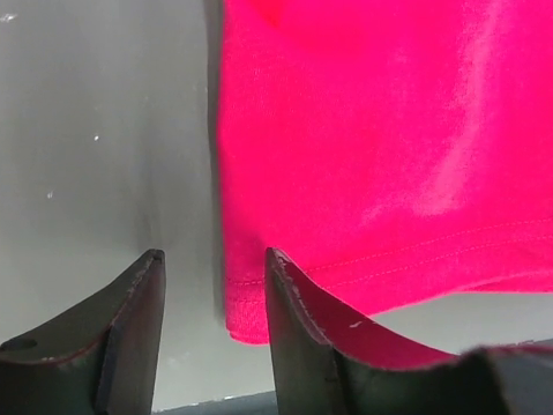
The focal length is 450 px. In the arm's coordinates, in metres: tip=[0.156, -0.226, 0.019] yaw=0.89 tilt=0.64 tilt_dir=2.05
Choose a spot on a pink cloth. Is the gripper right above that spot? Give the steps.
Pink cloth: at (395, 134)
Where the gripper would land: (204, 247)
Gap right in the image ≈ 0.064 m
Gap up in the image ≈ 0.039 m
Image right, in the arm's axes = (cos(yaw), sin(yaw)) = (cos(0.89), sin(0.89)) = (0.629, 0.777)
Image up, in the arm's axes = (-sin(yaw), cos(yaw)) = (-0.777, 0.629)
Move = gap right · image right + gap up · image up = 0.064 · (0.629, 0.777) + 0.039 · (-0.777, 0.629) = (0.010, 0.074) m
Target = tip + move = (0.156, -0.226) + (0.010, 0.074) = (0.166, -0.152) m
Length of the move = √(0.010² + 0.074²) = 0.075 m
Lined up (within 0.02 m)? 0.075 ≥ 0.02, so no
